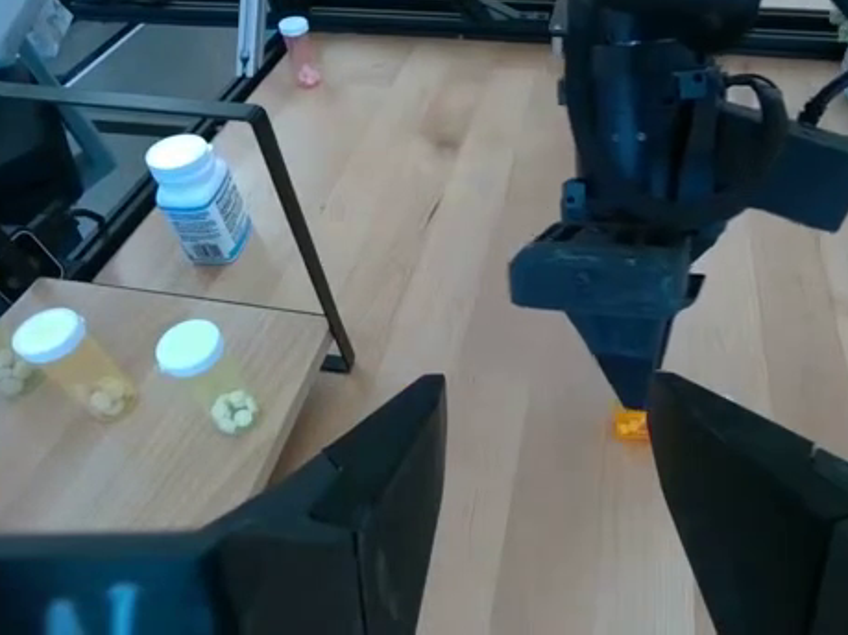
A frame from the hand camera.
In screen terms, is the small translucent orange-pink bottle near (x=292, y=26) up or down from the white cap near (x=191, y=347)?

up

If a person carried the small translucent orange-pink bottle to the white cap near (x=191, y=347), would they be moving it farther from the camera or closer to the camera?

closer

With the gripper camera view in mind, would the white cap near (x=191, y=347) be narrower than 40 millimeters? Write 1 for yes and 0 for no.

1

